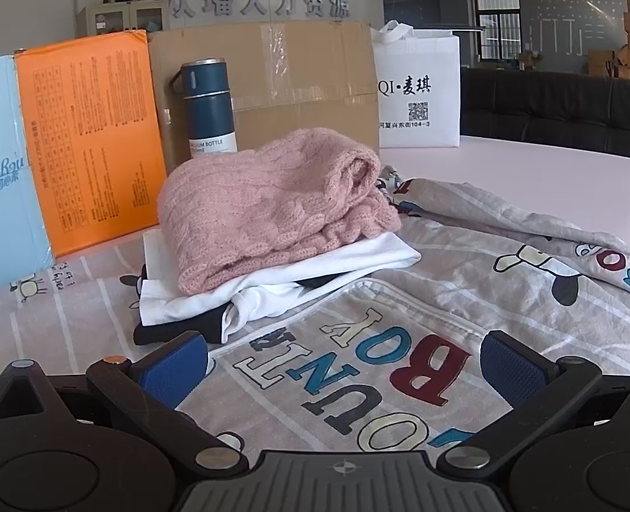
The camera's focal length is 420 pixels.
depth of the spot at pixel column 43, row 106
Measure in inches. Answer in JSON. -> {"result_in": 17.3}
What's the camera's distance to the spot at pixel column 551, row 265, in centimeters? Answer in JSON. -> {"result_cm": 27.8}
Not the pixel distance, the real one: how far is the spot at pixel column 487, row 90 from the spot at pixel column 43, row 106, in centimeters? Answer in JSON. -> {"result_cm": 178.1}
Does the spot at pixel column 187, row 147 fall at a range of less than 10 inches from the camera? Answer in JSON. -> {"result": false}
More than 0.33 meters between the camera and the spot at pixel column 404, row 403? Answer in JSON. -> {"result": false}
